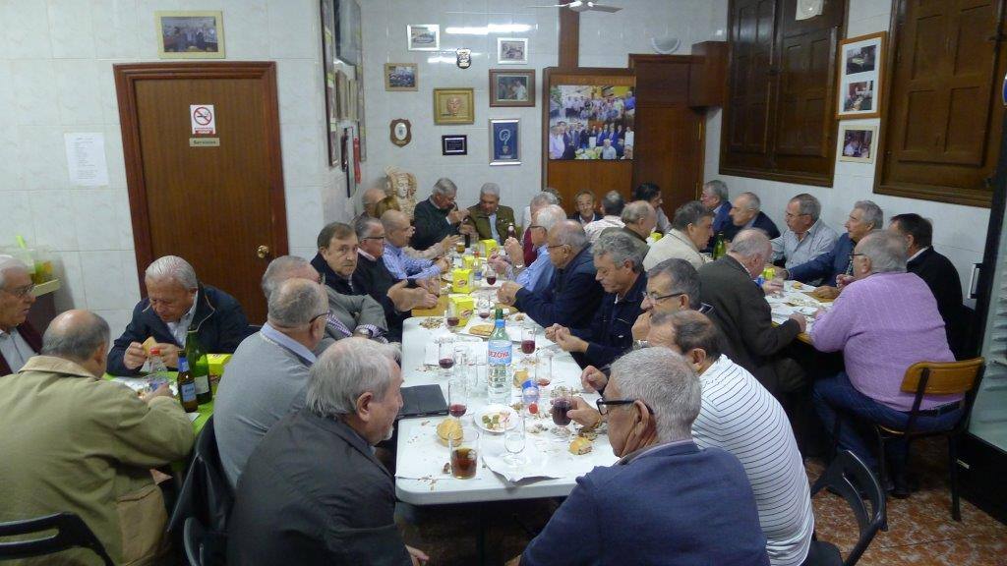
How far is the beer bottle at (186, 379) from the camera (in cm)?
301.0
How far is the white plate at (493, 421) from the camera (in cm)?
272.7
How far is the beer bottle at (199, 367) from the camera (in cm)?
317.6
